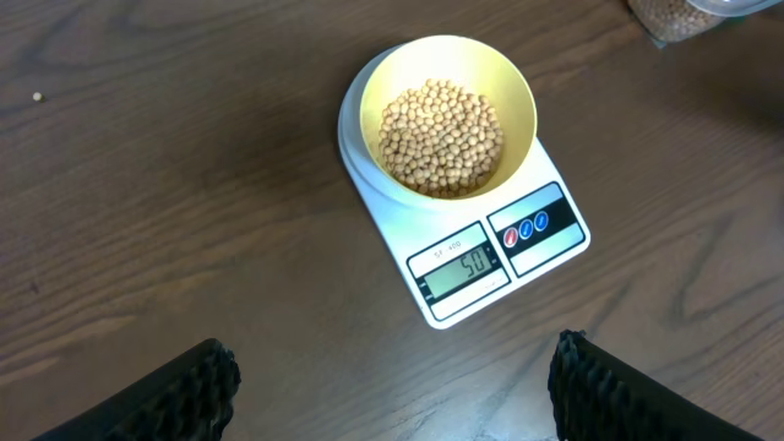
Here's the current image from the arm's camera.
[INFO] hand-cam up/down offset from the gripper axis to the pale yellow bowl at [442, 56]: 5 centimeters up
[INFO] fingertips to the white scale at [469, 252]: 23 centimeters
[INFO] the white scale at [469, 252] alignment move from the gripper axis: 6 centimeters right, 9 centimeters down
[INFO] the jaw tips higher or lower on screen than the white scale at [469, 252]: lower
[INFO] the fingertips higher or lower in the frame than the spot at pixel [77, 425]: higher
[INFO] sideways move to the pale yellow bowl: 3 centimeters right
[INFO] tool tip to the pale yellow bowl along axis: 24 centimeters
